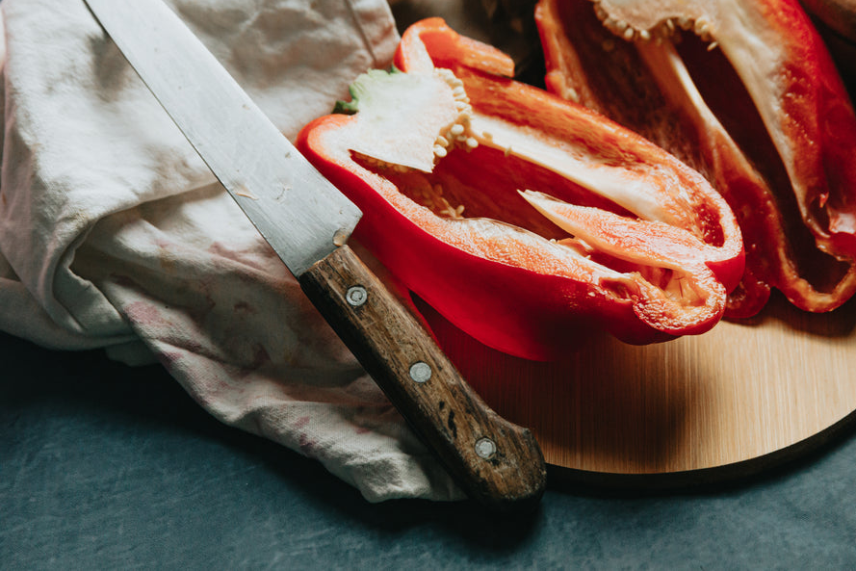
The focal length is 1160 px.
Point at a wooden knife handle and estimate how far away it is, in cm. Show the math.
Position in the image: (426, 386)
Opposite edges: (318, 263), (533, 506)
Span in the image = √((533 − 318)² + (506 − 263)²) = 324 px
Physical span ≈ 9.5 cm
Depth = focal length × physical span ÷ span in the image = 1160 × 9.5 ÷ 324 = 34.0 cm
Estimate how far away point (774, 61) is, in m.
0.379
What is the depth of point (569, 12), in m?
0.414
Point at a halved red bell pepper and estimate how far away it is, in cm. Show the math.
Position in the image: (525, 204)
Opposite edges: (328, 116), (721, 304)
Span in the image = √((721 − 328)² + (304 − 116)²) = 436 px
Physical span ≈ 13.9 cm
Depth = focal length × physical span ÷ span in the image = 1160 × 13.9 ÷ 436 = 37.0 cm
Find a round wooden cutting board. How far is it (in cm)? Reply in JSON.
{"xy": [711, 384], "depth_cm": 36.6}
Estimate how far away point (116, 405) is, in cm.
37.3
